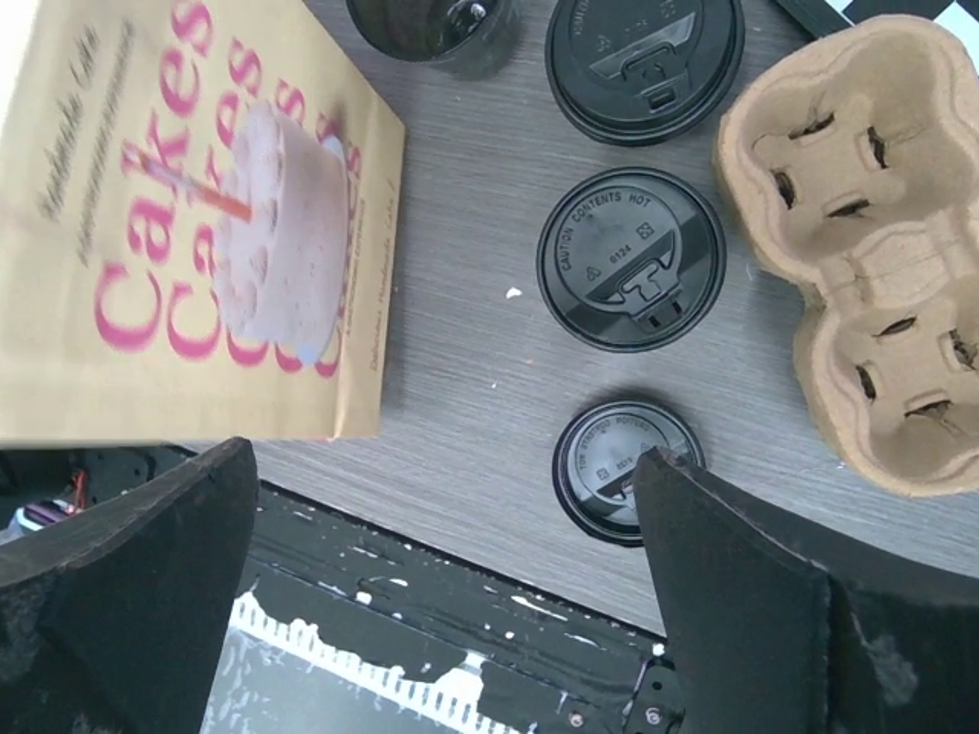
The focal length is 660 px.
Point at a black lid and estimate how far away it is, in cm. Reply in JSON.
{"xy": [643, 54], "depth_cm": 29.9}
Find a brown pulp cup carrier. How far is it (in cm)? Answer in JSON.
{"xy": [944, 358], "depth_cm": 33.0}
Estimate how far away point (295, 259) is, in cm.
31.4
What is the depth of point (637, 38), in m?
0.299
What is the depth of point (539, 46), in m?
0.410
